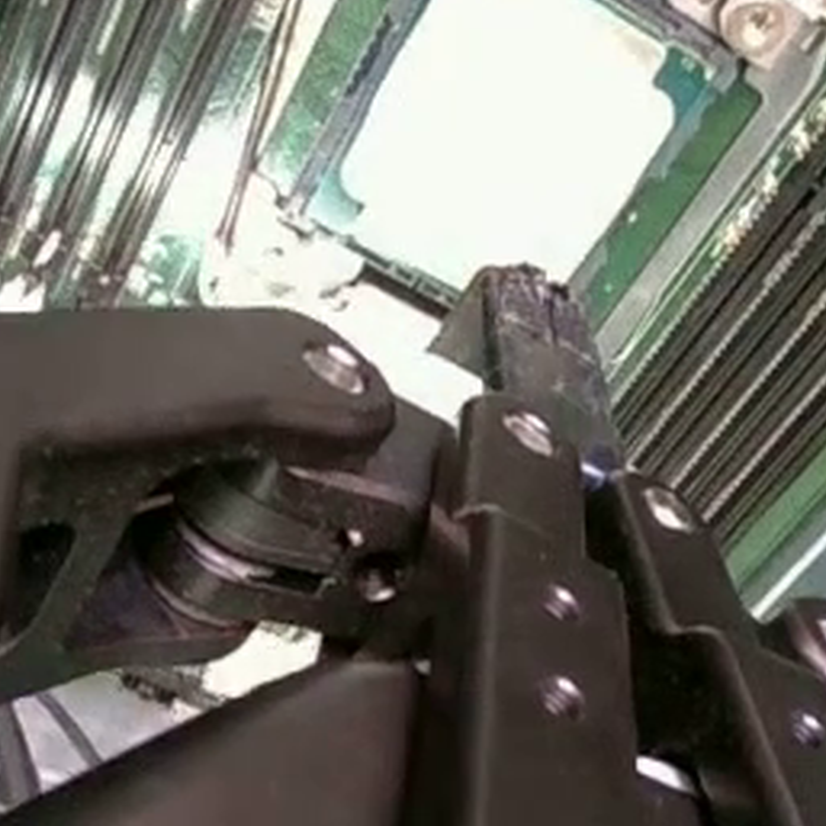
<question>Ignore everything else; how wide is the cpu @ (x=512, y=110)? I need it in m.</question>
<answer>My estimate is 0.042 m.</answer>
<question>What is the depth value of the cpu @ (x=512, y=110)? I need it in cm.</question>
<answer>That's 19.6 cm.</answer>
